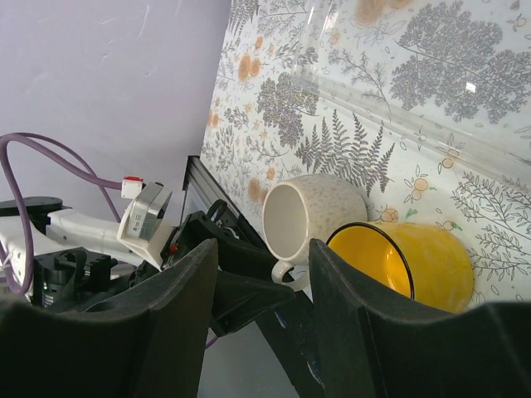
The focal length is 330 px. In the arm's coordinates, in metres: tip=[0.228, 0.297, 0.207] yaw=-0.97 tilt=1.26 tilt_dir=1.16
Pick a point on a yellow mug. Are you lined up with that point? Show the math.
Yellow mug: pixel (417, 259)
Going straight down, the gripper lands at: (477, 236)
Gap right in the image ≈ -0.002 m
Gap up in the image ≈ -0.013 m
Image right, in the arm's axes = (cos(yaw), sin(yaw)) = (cos(-0.97), sin(-0.97)) = (0.565, -0.825)
Image up, in the arm's axes = (-sin(yaw), cos(yaw)) = (0.825, 0.565)
Move = gap right * image right + gap up * image up = -0.002 * (0.565, -0.825) + (-0.013) * (0.825, 0.565) = (-0.012, -0.006) m
New position = tip + move = (0.228, 0.297) + (-0.012, -0.006) = (0.216, 0.291) m
Length of the move = sqrt((-0.012)^2 + (-0.006)^2) = 0.013 m
Lined up (within 0.02 m)? 0.013 < 0.02, so yes
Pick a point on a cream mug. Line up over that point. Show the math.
Cream mug: pixel (314, 217)
Going straight down, the gripper lands at: (477, 236)
Gap right in the image ≈ -0.095 m
Gap up in the image ≈ 0.015 m
Image right, in the arm's axes = (cos(yaw), sin(yaw)) = (cos(-0.97), sin(-0.97)) = (0.565, -0.825)
Image up, in the arm's axes = (-sin(yaw), cos(yaw)) = (0.825, 0.565)
Move = gap right * image right + gap up * image up = -0.095 * (0.565, -0.825) + 0.015 * (0.825, 0.565) = (-0.041, 0.087) m
New position = tip + move = (0.228, 0.297) + (-0.041, 0.087) = (0.187, 0.384) m
Length of the move = sqrt((-0.041)^2 + 0.087^2) = 0.096 m
Already lined up (within 0.02 m)? 0.096 >= 0.02, so no
